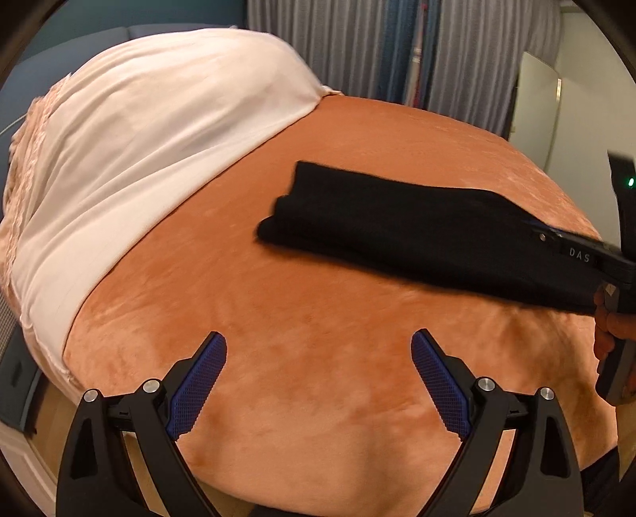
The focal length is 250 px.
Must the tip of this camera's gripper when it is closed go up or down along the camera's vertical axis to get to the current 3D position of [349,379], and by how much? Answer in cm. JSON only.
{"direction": "down", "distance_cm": 4.5}

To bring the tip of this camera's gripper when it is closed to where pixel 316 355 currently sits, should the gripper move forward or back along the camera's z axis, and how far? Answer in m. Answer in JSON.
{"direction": "forward", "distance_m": 0.044}

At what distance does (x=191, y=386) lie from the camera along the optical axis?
7.5 cm

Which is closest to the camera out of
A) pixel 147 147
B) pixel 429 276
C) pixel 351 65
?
pixel 429 276

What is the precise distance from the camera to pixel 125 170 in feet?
1.07

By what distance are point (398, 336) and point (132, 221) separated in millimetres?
364

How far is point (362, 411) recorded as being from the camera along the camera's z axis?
146 millimetres

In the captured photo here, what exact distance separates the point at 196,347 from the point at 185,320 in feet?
0.10

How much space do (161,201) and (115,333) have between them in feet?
0.74

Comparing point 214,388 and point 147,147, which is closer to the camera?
point 214,388

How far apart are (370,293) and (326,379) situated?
0.09m

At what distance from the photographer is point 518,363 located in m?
0.16

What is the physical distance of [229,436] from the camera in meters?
0.13

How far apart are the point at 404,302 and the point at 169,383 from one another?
7.63 inches

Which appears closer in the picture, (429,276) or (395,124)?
(429,276)

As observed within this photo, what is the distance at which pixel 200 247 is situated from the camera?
0.25 m

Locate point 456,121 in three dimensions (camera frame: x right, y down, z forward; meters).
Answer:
(0.844, -0.899, 1.154)

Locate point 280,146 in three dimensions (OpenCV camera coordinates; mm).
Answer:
(-86, -269, 499)

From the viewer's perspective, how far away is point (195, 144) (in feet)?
1.42

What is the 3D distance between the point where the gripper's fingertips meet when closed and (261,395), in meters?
0.07

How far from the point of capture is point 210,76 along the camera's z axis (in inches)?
16.62

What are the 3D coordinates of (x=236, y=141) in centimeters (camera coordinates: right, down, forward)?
(-18.8, -28.5, 48.6)

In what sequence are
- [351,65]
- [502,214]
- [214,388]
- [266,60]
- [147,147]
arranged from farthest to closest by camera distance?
[351,65], [266,60], [147,147], [502,214], [214,388]

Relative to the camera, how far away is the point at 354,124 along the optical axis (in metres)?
0.69

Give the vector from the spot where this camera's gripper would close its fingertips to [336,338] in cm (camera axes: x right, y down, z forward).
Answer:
(1.4, 2.1, 5.5)

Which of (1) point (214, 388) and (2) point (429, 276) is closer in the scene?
(1) point (214, 388)

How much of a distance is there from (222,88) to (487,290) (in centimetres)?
66.2
